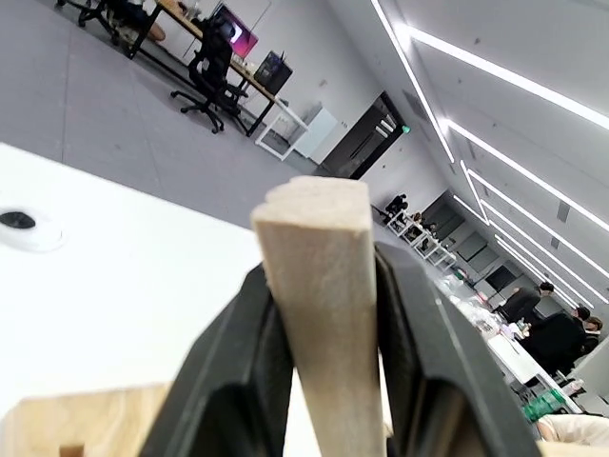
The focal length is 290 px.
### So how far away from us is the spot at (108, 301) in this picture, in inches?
roughly 12.1 inches

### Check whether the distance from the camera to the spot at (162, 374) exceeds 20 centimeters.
yep

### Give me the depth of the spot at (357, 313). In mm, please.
roughly 67 millimeters

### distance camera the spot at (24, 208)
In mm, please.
roughly 307 millimeters

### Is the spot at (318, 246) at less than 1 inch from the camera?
nope

